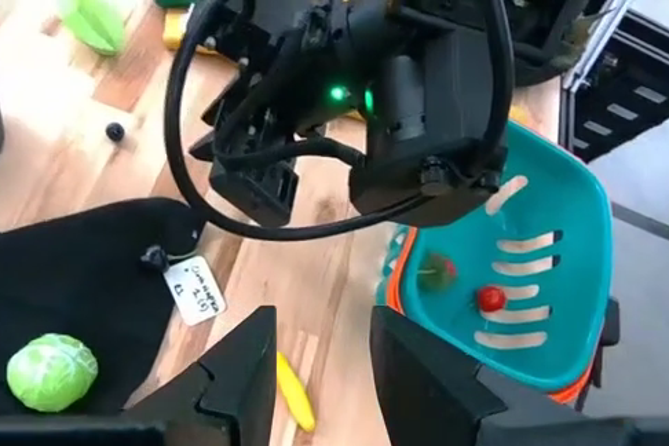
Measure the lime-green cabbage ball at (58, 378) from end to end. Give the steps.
Actual span ≈ 4.9 cm
Edge pixels: (25, 345), (78, 398)
Span in the image = sqrt((78 - 25)^2 + (398 - 345)^2) = 75 px
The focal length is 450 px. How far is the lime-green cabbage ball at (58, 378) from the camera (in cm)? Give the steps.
Depth = focal length * actual span / span in the image = 450 * 4.9 / 75 = 29.4 cm
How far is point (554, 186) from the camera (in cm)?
42.0
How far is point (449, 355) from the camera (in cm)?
7.8
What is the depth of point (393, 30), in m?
0.190
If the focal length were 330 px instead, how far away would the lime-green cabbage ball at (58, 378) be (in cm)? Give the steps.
Depth = focal length * actual span / span in the image = 330 * 4.9 / 75 = 21.6 cm
